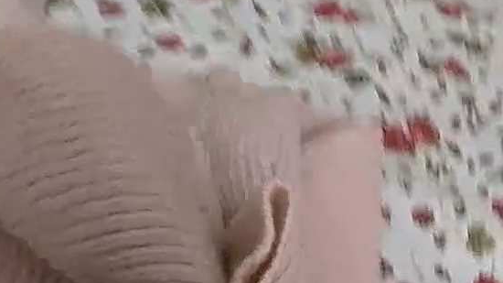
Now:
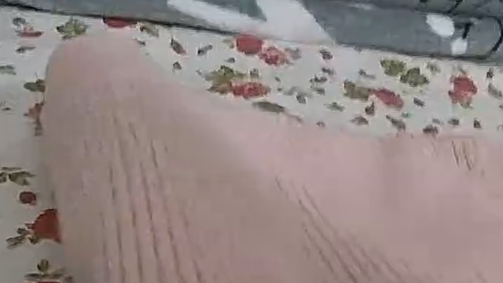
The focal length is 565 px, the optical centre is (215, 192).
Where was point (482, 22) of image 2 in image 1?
out of view
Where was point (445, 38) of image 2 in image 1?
out of view
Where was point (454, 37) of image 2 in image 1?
out of view
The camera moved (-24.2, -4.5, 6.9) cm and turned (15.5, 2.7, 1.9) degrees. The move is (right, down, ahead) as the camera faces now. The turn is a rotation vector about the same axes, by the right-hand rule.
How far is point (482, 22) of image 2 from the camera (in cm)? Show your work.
Same point in image 1: out of view, so can't triangulate
Depth: about 37.0 cm
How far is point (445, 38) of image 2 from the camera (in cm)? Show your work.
Same point in image 1: out of view, so can't triangulate
Depth: about 36.0 cm
